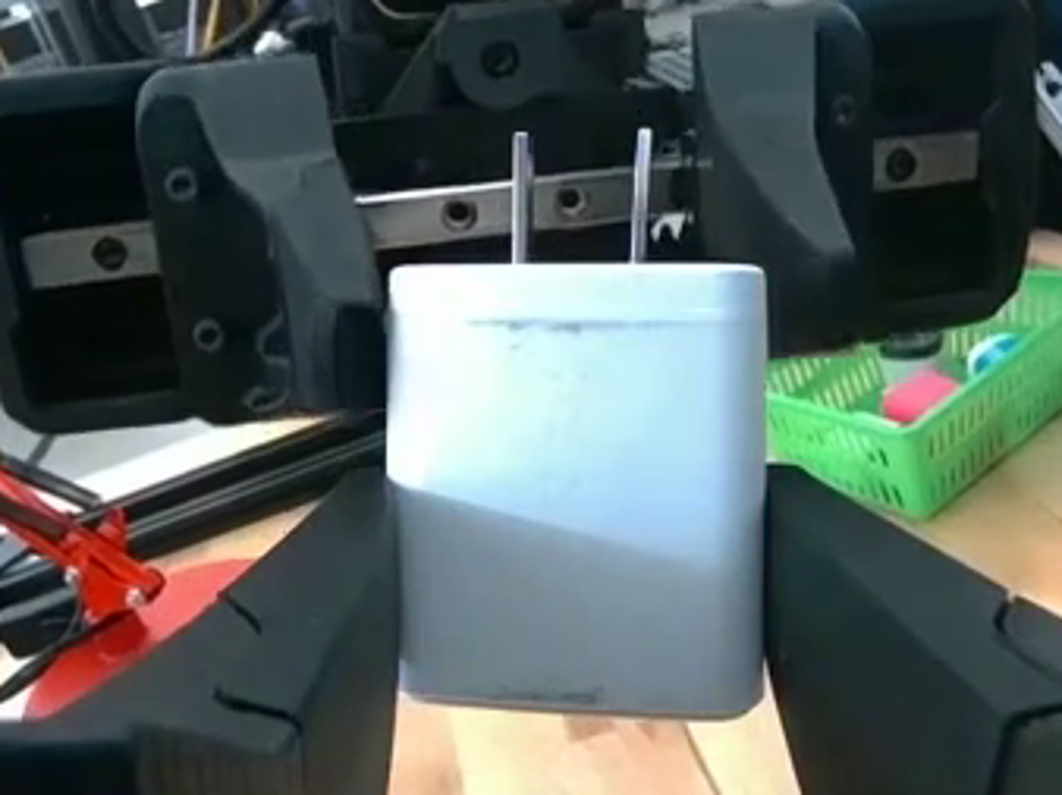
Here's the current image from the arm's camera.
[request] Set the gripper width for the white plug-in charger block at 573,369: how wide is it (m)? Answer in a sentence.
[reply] For the white plug-in charger block at 573,369, the width is 0.035m.
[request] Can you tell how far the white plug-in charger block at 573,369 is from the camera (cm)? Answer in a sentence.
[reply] Relative to the camera, the white plug-in charger block at 573,369 sits at a depth of 9.6cm.
